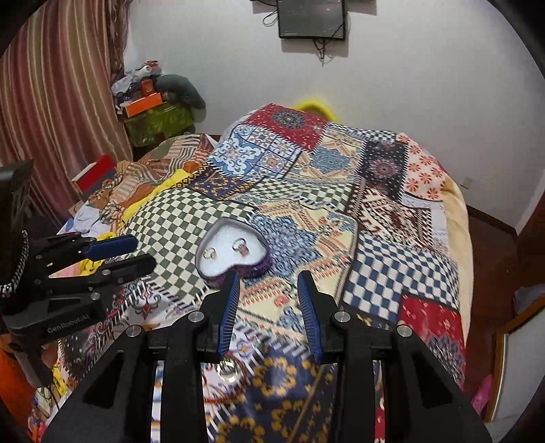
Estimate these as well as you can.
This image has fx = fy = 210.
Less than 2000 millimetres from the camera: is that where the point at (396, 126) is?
Yep
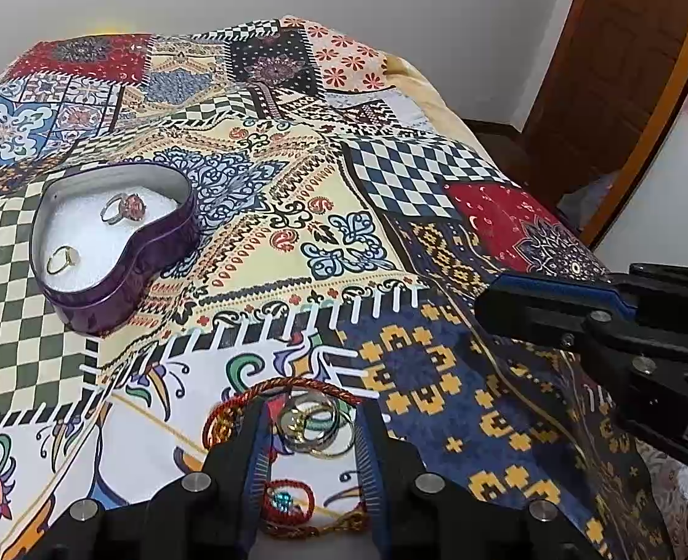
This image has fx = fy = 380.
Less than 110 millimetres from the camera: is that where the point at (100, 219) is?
Nope
